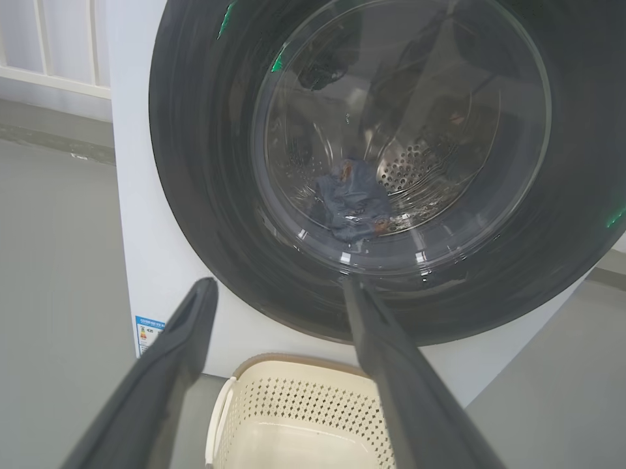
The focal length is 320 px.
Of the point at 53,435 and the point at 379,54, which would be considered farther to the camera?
the point at 53,435

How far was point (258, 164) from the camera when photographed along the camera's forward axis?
0.345 m

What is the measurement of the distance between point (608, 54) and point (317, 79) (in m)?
0.234

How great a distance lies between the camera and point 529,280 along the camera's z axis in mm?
348

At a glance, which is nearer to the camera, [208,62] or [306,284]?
[208,62]

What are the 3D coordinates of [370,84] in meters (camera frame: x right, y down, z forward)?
(0.058, -0.152, 0.320)

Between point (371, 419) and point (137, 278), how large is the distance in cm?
42.0

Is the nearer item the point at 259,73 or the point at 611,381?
the point at 259,73

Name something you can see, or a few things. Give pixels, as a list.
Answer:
- clothes (352, 205)

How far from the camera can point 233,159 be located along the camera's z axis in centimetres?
32.2

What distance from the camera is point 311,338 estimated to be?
1.550 ft

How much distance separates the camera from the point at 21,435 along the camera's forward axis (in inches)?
15.95

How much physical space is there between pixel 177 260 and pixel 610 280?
1516mm

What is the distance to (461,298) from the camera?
14.60 inches

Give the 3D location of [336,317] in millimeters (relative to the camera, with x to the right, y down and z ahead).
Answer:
(28, 102, 392)

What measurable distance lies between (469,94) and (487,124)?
37 mm

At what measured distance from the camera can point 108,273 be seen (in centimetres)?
66.4

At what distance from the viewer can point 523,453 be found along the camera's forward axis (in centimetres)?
56.7
